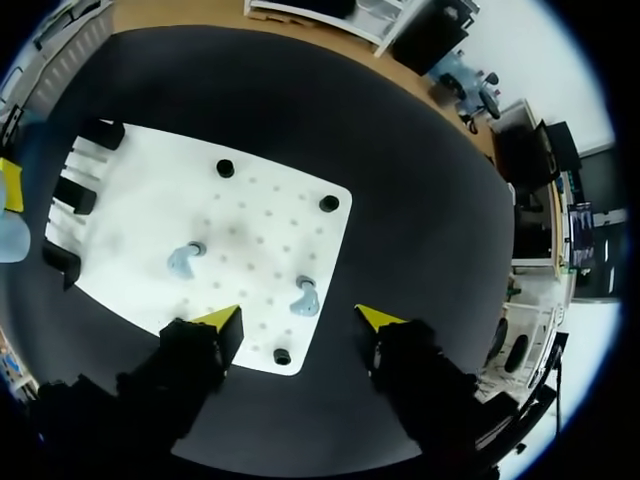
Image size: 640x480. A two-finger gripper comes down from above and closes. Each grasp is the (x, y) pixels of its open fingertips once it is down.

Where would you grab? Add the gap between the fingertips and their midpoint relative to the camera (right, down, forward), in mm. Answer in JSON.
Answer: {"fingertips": [[280, 279], [323, 305]], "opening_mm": 37, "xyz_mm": [-3, 42, 145]}

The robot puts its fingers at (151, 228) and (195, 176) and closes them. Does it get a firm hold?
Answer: No

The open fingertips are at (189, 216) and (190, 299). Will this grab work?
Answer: Yes

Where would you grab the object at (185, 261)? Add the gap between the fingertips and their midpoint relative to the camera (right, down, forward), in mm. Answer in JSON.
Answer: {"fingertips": [[167, 251], [214, 262]], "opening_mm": 37, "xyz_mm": [-79, 16, 128]}

